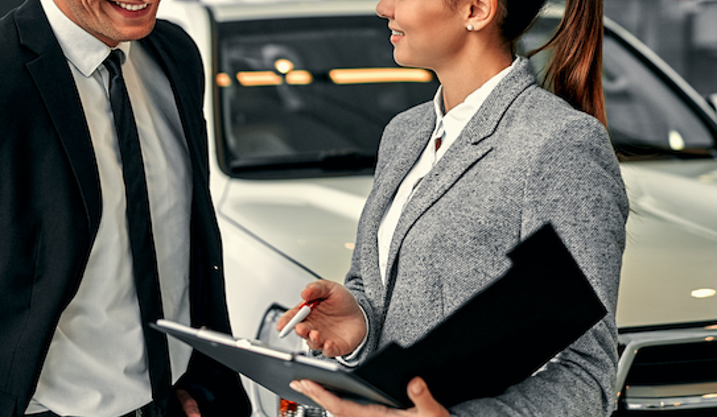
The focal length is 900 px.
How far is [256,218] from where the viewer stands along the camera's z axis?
7.23 ft

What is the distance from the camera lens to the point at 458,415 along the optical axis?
0.99 m

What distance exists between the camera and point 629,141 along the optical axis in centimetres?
281

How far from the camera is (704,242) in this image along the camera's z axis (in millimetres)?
1894

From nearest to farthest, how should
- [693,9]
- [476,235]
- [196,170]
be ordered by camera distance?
[476,235] < [196,170] < [693,9]

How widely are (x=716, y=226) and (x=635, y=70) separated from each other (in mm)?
1188

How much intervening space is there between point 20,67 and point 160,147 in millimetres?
268

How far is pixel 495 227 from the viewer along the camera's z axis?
3.55ft

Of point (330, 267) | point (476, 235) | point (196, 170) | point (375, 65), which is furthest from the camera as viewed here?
point (375, 65)

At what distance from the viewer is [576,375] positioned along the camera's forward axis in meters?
1.06

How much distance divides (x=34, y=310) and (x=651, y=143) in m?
2.26

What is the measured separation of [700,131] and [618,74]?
0.32m

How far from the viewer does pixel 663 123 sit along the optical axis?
304 cm

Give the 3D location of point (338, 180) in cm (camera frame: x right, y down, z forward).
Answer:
(-6, -8, 249)

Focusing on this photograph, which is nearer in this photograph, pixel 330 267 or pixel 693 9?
pixel 330 267

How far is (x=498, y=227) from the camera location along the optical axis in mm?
1081

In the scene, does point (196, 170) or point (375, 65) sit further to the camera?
point (375, 65)

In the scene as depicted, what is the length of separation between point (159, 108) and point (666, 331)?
0.90 meters

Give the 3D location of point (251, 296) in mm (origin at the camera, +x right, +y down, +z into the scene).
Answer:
(-232, 189, 1945)

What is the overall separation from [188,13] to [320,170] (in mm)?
756

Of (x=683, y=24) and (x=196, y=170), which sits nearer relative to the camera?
(x=196, y=170)

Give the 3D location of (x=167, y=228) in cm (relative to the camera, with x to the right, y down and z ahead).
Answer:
(-29, 3, 133)

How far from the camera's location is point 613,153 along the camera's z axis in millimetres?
1092
